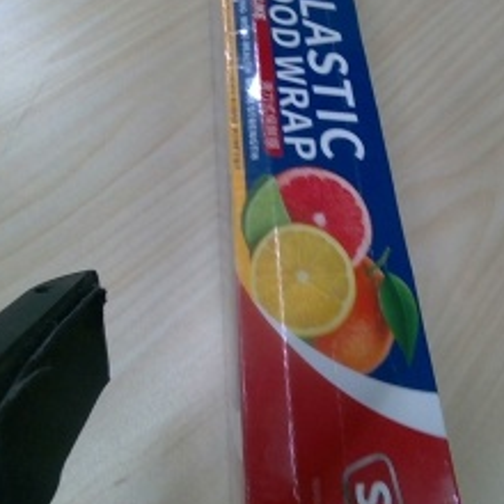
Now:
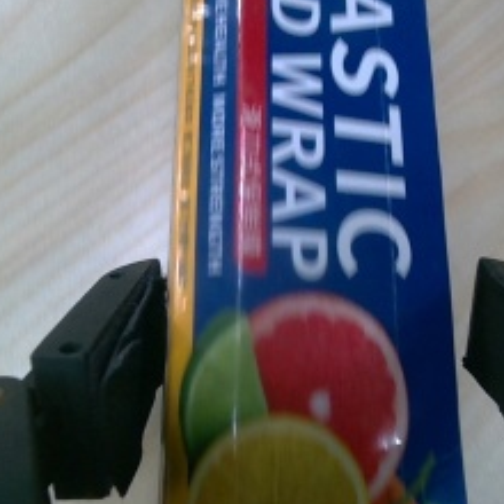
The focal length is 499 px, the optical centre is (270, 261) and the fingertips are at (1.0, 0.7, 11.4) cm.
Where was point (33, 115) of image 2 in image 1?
[131, 185]
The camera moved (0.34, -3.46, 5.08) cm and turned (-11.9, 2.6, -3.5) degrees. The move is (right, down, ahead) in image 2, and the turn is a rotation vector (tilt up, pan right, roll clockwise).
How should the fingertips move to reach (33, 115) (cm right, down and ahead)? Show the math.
Same point in image 1: (131, 185)
Lens distortion: small
With the camera's turn undone = (131, 185) rotated by (11.9, -2.6, 3.5) degrees = (106, 62)
Disparity in x = 106 - 33 = 73 px
Pixels from centre = 106 - 270 = -164 px
Depth = (focal length * move right - pixels from centre * move ahead) / disparity = (499 * 0.34 - (-164) * 5.08) / 73 = (169.66 - (-833.12)) / 73 = 1002.78 / 73 = 13.7 cm
Right of the camera = (x - centre x) * depth / focal length = (33 - 270) * 13.7 / 499 = -6.5 cm
Down from the camera = (y - centre y) * depth / focal length = (115 - 261) * 13.7 / 499 = -4.0 cm
Offset = (right, down, depth) - fingertips = (-6.5, -4.0, 13.7) - (1.0, 0.7, 11.4) = (-7.5, -4.7, 2.3) cm
Is that point where the fingertips would close? no
